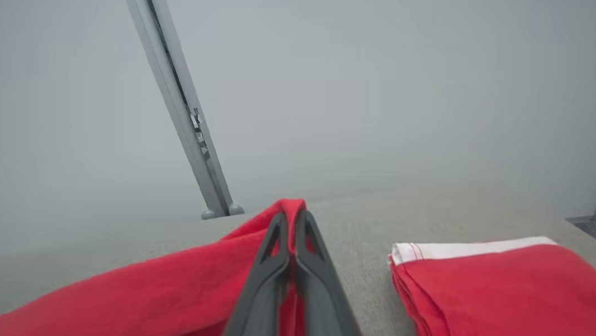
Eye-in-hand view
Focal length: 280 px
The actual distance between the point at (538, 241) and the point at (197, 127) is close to 25.1 inches.
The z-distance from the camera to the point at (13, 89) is 24.1 inches.
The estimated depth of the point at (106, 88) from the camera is 24.1 inches.
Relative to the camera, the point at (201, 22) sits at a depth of 22.4 inches.
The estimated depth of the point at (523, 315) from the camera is 6.3 inches.
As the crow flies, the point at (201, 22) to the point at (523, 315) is 25.5 inches.
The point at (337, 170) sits 27.0 inches from the camera.
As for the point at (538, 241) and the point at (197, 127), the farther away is the point at (197, 127).
